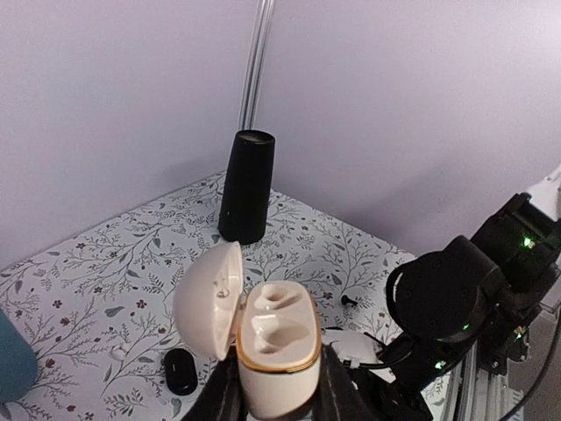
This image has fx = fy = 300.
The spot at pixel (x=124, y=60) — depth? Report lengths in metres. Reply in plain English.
The z-distance from the camera to the spot at pixel (x=124, y=60) is 0.455 m.
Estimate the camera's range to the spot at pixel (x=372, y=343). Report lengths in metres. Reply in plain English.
From the viewpoint of this photo, the spot at pixel (x=372, y=343) is 0.247 m away.
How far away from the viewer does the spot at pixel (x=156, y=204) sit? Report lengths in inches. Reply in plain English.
The distance from the camera to the spot at pixel (x=156, y=204) is 25.7 in.
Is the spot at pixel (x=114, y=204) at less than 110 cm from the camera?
yes
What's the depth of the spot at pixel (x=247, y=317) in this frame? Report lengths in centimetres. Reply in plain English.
The camera sees the spot at pixel (x=247, y=317) at a depth of 7.8 cm.
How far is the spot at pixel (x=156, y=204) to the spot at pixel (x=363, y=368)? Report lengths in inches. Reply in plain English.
The 3D distance between the spot at pixel (x=156, y=204) and the spot at pixel (x=363, y=368) comes to 22.8 in.
